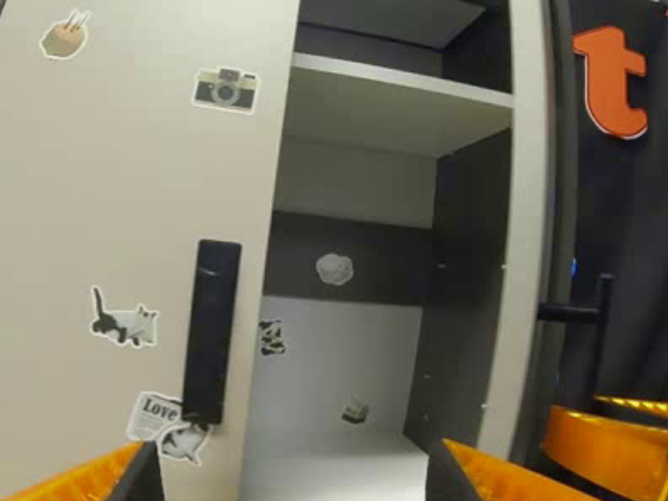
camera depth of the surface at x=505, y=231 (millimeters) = 542
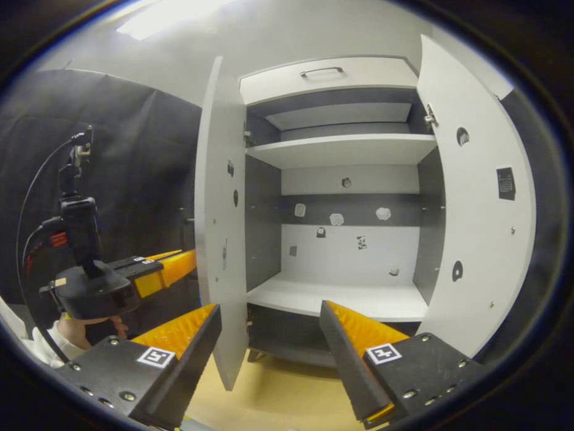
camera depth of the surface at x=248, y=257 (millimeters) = 551
